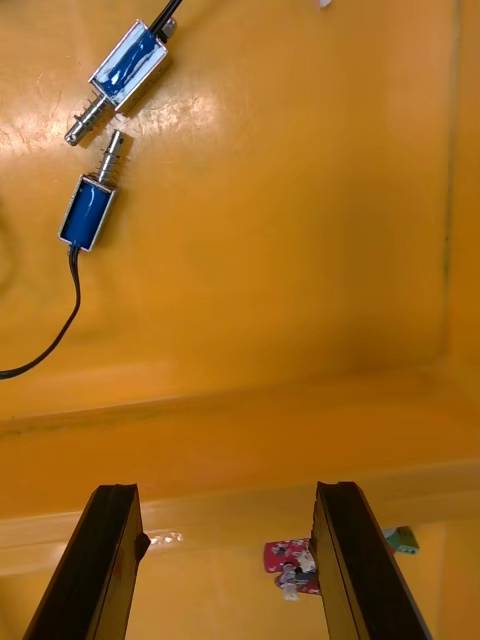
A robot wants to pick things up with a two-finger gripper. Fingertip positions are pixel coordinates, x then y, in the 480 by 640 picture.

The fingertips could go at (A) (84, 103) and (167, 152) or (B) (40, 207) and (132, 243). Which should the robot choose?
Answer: B

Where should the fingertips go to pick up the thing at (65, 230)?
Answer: [[52, 189], [132, 230]]

